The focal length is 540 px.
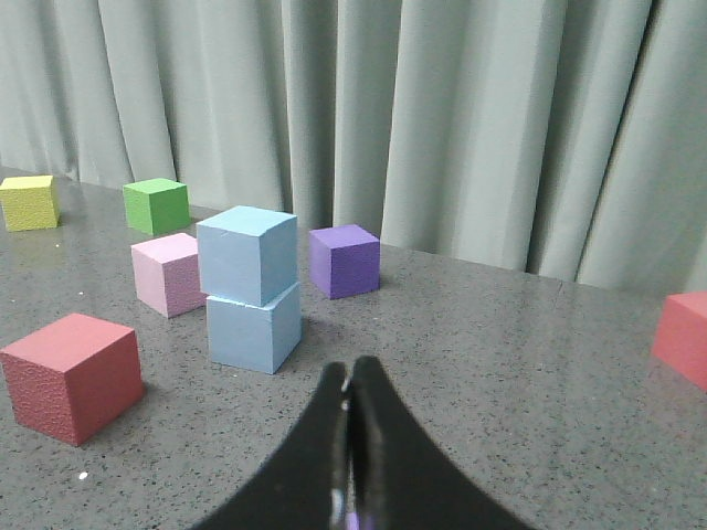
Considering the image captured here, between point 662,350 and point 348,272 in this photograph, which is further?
point 348,272

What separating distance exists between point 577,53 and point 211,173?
0.54 metres

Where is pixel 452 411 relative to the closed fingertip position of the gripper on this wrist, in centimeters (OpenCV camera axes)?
(7.5, 9.0, 30.0)

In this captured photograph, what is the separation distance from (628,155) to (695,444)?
315mm

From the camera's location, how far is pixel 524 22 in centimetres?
58.9

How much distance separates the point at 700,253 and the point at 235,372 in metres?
0.53

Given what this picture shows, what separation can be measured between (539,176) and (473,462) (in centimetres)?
39.4

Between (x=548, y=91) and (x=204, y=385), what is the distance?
0.47 m

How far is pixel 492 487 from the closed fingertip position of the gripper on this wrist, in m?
0.27

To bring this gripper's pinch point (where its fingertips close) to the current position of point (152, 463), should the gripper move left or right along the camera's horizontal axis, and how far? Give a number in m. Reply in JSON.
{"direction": "left", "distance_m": 0.132}

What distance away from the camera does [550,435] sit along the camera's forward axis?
39.5cm

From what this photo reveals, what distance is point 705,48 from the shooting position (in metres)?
0.54

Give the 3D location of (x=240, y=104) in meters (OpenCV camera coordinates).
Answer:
(-0.156, -0.210, 0.775)

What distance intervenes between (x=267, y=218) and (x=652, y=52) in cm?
42.2

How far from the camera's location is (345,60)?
68.3cm

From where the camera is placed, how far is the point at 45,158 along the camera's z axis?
1011 millimetres

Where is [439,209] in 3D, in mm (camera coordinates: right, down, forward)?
(120, -58, 732)

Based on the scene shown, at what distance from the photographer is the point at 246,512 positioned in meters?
0.06

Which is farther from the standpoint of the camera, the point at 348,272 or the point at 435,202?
the point at 435,202

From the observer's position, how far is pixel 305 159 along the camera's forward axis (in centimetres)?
77.5

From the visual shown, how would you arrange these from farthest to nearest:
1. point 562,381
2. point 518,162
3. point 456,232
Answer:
point 456,232 > point 518,162 > point 562,381

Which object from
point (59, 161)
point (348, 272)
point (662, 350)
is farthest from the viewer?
point (59, 161)

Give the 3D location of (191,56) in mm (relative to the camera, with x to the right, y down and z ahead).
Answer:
(-235, -290, 812)

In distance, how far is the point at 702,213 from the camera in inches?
23.82

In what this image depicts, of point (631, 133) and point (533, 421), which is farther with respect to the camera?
point (631, 133)

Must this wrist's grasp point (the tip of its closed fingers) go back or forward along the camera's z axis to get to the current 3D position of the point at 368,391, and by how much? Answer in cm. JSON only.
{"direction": "back", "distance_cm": 2.0}

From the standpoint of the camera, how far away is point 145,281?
549 mm
